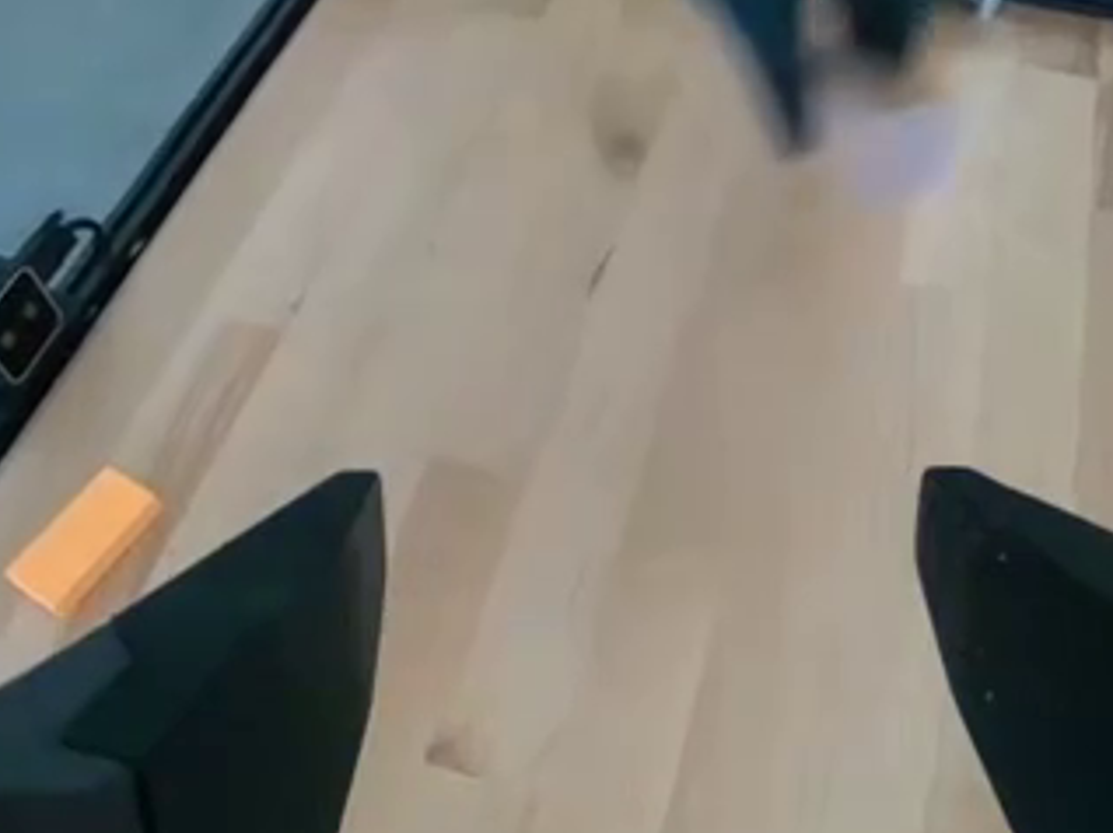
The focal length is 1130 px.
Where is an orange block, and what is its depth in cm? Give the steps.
Location: (68, 554)
Opposite edges: (31, 596), (142, 485)
Span in the image = sqrt((142 - 31)^2 + (596 - 485)^2) = 157 px
Real span: about 6.4 cm
Distance from the camera = focal length * real span / span in the image = 1130 * 6.4 / 157 = 46.1 cm
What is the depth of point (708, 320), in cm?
57.0
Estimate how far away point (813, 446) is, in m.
0.527
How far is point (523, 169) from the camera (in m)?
0.632
